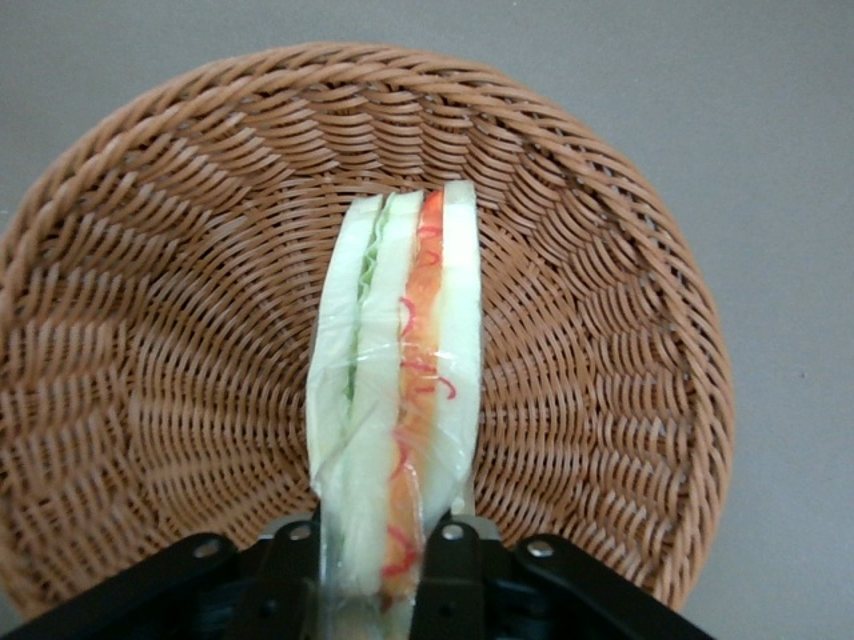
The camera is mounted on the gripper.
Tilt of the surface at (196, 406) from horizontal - 6°
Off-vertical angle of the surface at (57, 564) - 35°
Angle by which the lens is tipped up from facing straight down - 6°
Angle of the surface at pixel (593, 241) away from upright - 27°
